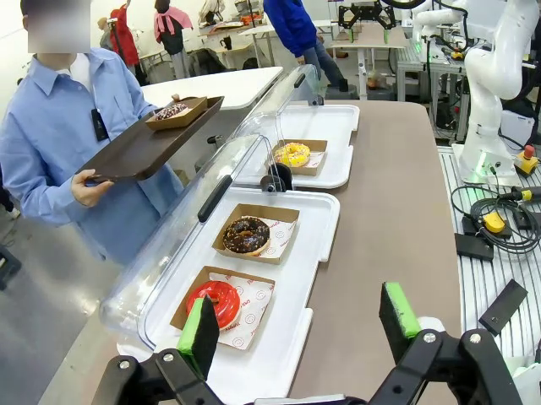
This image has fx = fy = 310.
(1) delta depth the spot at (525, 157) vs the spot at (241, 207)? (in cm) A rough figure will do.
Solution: 13 cm
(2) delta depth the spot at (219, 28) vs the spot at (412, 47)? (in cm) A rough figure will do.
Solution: 146 cm
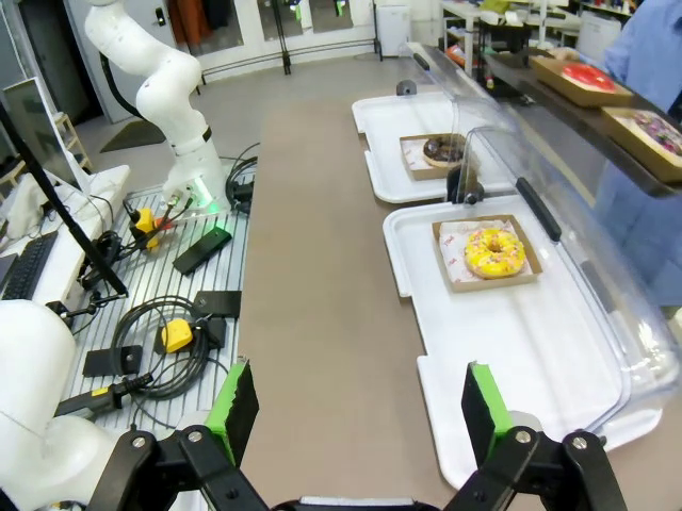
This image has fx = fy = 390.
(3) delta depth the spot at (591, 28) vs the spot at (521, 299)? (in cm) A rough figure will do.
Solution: 172 cm
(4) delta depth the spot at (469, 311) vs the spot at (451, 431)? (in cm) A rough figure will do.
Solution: 12 cm
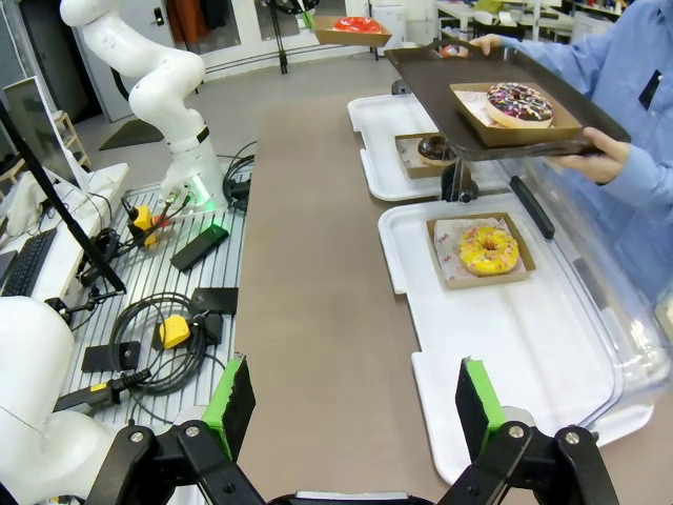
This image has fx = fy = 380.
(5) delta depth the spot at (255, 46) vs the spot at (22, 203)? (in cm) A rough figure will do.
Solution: 300 cm
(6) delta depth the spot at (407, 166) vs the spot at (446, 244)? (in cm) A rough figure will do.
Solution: 15 cm
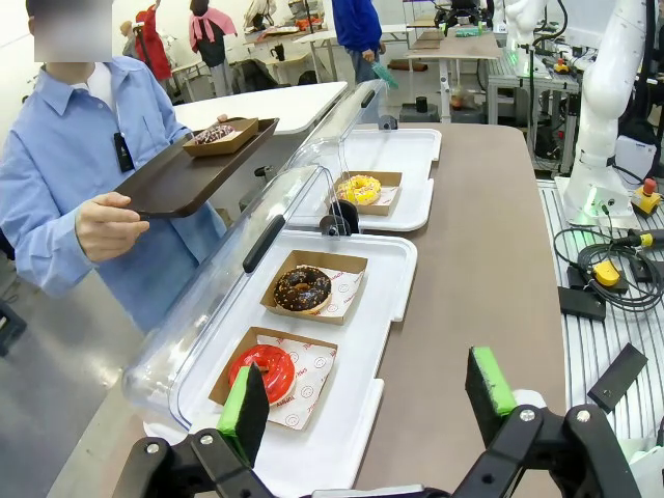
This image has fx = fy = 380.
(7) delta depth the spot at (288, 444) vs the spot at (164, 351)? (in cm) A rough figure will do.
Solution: 7 cm
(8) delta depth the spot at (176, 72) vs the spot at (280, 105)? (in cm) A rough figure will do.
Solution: 222 cm
